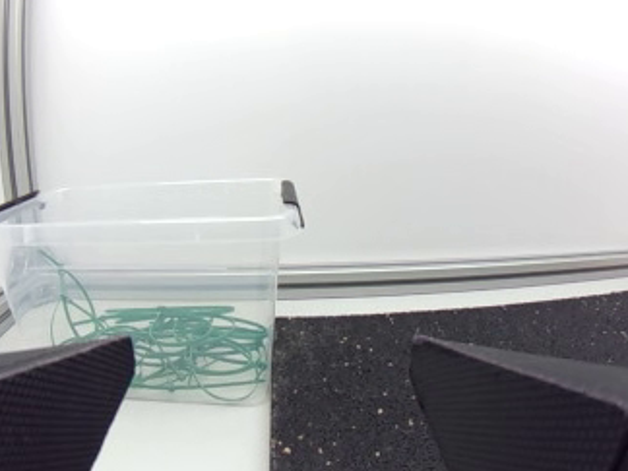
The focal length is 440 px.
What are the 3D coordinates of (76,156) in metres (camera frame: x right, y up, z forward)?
(-0.343, 0.117, 0.565)

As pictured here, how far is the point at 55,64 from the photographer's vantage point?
0.524m

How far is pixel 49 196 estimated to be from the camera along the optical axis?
434 mm

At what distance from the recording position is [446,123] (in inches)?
23.59

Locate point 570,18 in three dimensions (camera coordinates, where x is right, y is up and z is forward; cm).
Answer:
(42.7, 34.7, 56.4)

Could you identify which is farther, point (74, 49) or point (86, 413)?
point (74, 49)

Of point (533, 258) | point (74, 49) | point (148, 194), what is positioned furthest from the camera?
point (533, 258)

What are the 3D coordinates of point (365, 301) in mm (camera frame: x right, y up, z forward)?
(71, -90, 594)

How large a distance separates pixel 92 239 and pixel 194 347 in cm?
12.4

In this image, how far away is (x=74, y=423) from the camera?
71 mm

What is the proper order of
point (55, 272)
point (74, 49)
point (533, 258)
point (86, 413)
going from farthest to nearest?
point (533, 258), point (74, 49), point (55, 272), point (86, 413)

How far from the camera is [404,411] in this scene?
343mm

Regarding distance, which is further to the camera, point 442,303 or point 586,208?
point 586,208

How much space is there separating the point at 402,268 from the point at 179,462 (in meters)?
0.417

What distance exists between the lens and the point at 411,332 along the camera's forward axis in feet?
1.568

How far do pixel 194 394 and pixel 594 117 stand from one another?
71.6 centimetres

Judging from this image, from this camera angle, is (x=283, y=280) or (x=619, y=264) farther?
(x=619, y=264)

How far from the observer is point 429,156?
2.004 ft

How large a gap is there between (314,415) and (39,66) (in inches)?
23.38

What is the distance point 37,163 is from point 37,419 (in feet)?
2.087

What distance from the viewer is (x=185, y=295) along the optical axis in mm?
331

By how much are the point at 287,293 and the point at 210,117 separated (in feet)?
0.867

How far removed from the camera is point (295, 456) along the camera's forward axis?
29.3 centimetres
